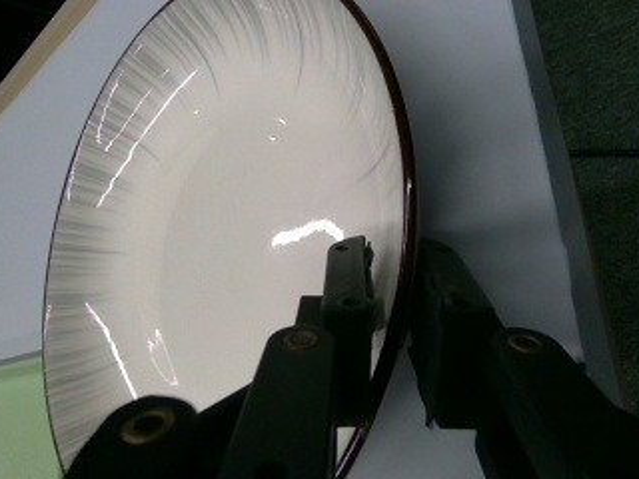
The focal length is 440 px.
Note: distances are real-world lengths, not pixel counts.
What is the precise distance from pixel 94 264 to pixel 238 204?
3.08 inches

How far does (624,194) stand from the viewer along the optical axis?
590mm

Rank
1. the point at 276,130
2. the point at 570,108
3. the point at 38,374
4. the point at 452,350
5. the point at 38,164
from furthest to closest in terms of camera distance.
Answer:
1. the point at 570,108
2. the point at 38,164
3. the point at 38,374
4. the point at 276,130
5. the point at 452,350

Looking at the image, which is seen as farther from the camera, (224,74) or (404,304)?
(224,74)

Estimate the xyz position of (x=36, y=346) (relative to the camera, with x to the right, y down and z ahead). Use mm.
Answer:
(-177, 67, 282)

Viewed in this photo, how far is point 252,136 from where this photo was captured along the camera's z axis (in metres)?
0.166

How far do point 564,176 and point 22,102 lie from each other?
409 mm

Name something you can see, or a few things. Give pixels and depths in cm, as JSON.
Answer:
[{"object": "plate", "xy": [222, 230], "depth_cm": 17.3}]

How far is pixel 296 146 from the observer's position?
0.146 metres

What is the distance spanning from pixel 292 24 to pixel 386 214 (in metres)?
0.067

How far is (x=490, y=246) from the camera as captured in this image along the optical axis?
0.108 m

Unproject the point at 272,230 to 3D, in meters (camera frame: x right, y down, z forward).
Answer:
(-0.016, -0.003, 0.152)

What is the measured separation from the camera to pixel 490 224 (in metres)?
0.109

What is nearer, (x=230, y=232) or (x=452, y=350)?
(x=452, y=350)

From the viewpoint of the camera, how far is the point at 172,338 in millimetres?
184

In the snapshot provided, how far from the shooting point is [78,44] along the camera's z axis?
300 millimetres

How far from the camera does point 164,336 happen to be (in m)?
0.187

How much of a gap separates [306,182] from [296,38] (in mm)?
43
